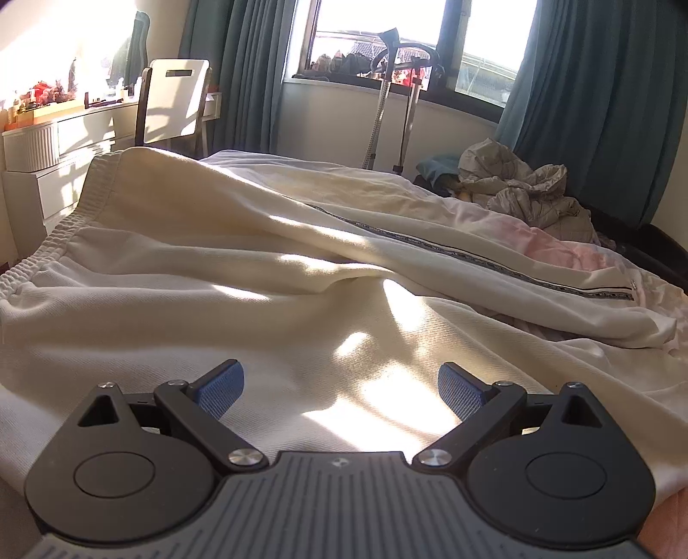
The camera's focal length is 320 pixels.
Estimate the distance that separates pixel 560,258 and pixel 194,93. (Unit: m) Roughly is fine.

It's about 1.41 m.

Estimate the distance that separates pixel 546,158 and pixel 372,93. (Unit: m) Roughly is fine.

It's about 1.00 m.

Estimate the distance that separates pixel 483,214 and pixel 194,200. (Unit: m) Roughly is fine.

It's about 0.52 m.

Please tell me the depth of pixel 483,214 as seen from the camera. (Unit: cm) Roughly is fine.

I'd estimate 58 cm.

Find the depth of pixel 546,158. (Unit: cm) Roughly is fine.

I'd estimate 135 cm.

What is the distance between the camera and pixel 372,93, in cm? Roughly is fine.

Roughly 148 cm from the viewpoint.

